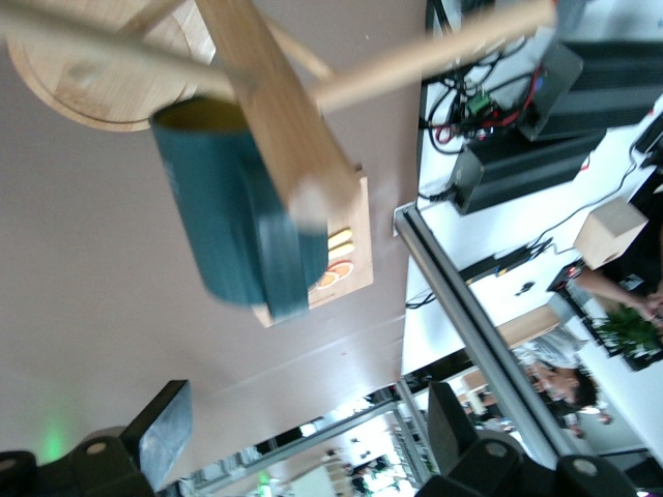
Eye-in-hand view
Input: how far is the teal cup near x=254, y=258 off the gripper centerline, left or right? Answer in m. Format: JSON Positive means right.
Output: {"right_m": -0.017}
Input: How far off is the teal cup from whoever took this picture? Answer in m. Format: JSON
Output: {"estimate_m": 0.139}
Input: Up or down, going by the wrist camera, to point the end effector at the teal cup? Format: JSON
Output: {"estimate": "up"}
